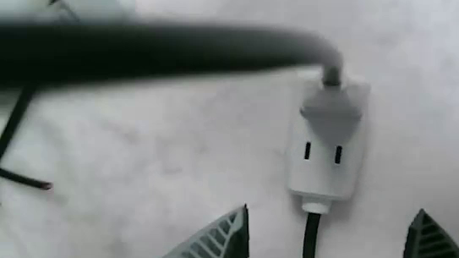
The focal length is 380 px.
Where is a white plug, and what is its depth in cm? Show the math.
Position in the image: (325, 147)
Endpoints: (319, 213), (331, 87)
Apparent span = √((331 - 319)² + (213 - 87)²) = 127 px
True span ≈ 5.4 cm
Distance = focal length · true span / apparent span = 380 · 5.4 / 127 = 16.2 cm
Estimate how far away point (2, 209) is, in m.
0.193
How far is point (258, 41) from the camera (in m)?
0.171
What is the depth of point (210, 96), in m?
0.175
